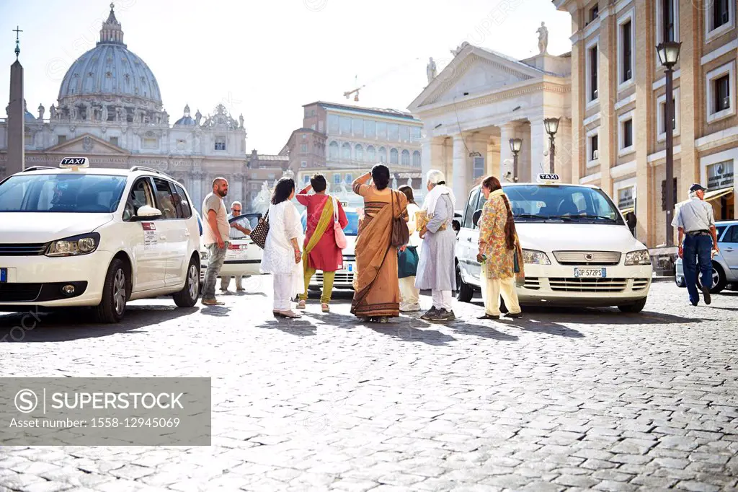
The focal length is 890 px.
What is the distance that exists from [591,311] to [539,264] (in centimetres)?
162

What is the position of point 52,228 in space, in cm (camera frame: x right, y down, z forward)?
(-329, -18, 929)

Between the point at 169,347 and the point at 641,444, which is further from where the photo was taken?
the point at 169,347

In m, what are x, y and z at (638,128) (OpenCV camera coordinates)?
(10.22, -4.45, 33.91)

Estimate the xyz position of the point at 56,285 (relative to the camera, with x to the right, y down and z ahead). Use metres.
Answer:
(-3.18, 0.40, 9.09)

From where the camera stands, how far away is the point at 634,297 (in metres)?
11.3

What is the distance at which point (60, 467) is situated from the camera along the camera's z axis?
12.2 ft

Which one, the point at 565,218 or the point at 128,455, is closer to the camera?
the point at 128,455

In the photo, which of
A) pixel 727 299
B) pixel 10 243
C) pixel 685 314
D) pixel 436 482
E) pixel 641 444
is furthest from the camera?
pixel 727 299

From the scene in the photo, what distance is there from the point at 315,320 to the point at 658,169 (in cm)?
2545

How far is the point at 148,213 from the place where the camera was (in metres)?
10.4

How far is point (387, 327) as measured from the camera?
9.64 m

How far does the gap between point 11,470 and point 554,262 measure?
8417 mm

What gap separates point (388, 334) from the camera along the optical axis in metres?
8.92

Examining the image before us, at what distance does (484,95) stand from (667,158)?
122ft

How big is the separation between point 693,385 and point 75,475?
397 centimetres

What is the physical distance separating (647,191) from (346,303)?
22550mm

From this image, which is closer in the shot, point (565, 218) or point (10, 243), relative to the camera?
point (10, 243)

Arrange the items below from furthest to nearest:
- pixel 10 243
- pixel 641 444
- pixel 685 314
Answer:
1. pixel 685 314
2. pixel 10 243
3. pixel 641 444

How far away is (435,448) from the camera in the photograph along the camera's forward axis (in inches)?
160

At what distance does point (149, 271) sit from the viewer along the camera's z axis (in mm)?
10867

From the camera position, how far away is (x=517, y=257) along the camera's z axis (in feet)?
34.9

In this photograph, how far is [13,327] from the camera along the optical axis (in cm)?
937
